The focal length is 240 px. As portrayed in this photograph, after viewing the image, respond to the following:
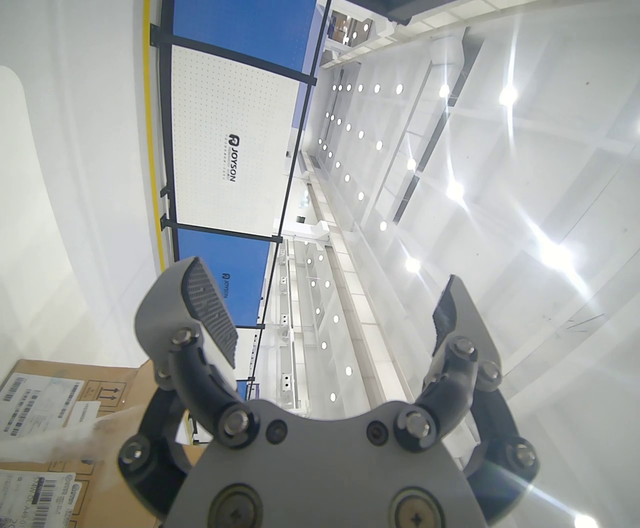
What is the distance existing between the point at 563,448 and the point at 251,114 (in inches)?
223.73

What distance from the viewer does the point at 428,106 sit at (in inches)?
212.58

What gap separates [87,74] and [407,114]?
6.370m

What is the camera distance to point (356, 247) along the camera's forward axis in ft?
24.122

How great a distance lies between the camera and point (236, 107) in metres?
1.868

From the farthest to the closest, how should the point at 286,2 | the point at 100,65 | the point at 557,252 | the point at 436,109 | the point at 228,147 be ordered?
the point at 436,109 > the point at 557,252 > the point at 228,147 > the point at 286,2 > the point at 100,65

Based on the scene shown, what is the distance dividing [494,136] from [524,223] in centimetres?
169.4

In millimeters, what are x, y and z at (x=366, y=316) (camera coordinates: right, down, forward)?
(1053, 1418, 6343)

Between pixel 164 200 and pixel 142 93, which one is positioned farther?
pixel 164 200

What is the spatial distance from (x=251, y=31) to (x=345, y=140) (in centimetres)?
724.1

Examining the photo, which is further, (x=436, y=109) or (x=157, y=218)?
(x=436, y=109)

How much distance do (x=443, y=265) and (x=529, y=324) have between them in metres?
1.789

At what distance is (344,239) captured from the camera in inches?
310.49

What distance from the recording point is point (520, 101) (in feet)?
12.059

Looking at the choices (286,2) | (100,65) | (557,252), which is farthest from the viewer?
(557,252)

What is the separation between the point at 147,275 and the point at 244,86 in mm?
1810

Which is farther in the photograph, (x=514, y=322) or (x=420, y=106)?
(x=420, y=106)

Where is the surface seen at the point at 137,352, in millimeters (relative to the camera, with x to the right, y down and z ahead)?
(-1725, 807, 2083)

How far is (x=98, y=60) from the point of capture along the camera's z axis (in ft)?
3.538

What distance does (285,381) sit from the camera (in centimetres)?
645.0

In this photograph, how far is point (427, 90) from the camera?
5.434 meters

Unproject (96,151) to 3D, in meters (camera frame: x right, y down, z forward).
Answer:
(-1.268, -0.614, 1.226)

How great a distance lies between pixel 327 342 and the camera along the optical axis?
720.9 cm
